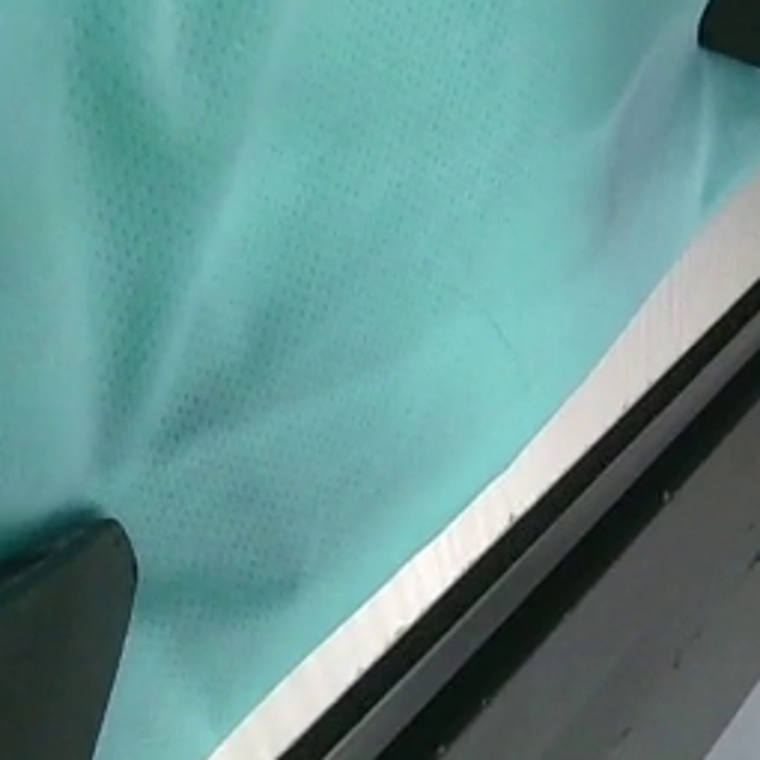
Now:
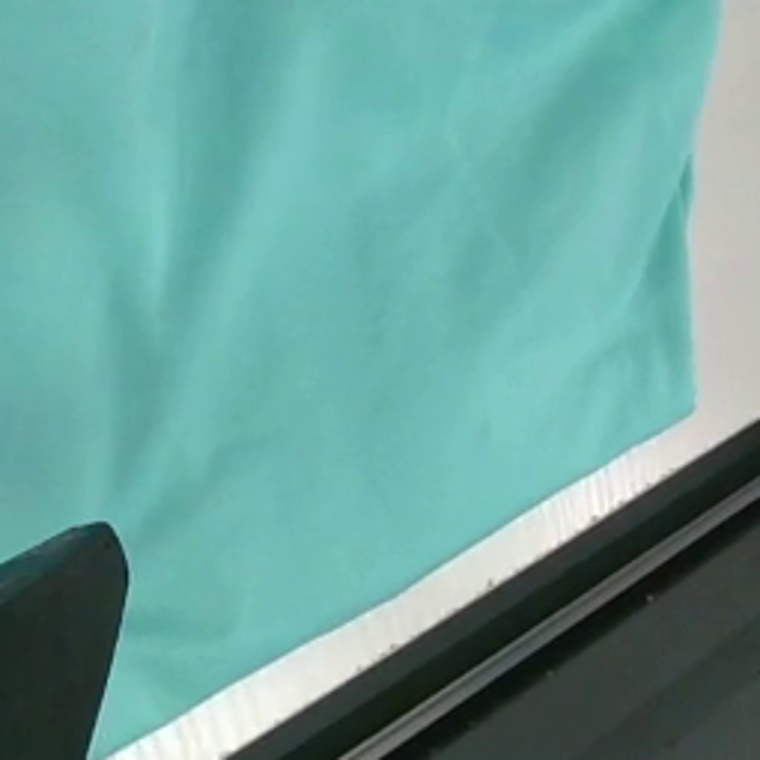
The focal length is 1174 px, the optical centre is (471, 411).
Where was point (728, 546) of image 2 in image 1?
[739, 422]
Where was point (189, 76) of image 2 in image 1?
out of view
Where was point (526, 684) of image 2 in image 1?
[540, 633]
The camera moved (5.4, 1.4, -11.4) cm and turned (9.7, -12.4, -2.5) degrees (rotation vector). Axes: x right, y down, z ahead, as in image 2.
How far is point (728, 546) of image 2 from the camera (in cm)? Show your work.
Same point in image 1: (739, 422)
Lens distortion: small
With the camera's turn undone = (739, 422) rotated by (-9.7, 12.4, 2.5) degrees = (1028, 652)
Shift in x = 1028 - 728 = 300 px
Pixels from centre = 1028 - 471 = 557 px
Depth = (focal length * move right - pixels from centre * move ahead) / shift = (1174 * 5.4 - 557 * (-11.4)) / 300 = (6339.6 - (-6349.8)) / 300 = 12689.4 / 300 = 42.3 cm
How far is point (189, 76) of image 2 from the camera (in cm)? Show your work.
Same point in image 1: out of view, so can't triangulate
Depth by eye ~ 23.0 cm
